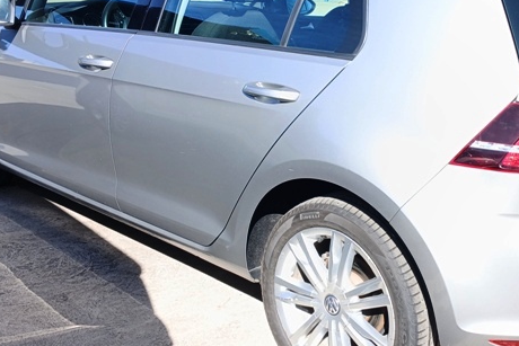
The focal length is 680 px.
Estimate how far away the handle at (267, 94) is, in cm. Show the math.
Opposite edges: (242, 89), (298, 97)
Actual span ≈ 16.1 cm
Apparent span = √((298 − 242)² + (97 − 89)²) = 57 px
Depth = focal length × actual span / apparent span = 680 × 16.1 / 57 = 192.1 cm
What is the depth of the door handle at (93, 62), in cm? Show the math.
Opposite edges: (78, 61), (112, 65)
Actual span ≈ 12.9 cm
Apparent span = √((112 − 78)² + (65 − 61)²) = 34 px
Depth = focal length × actual span / apparent span = 680 × 12.9 / 34 = 258.0 cm
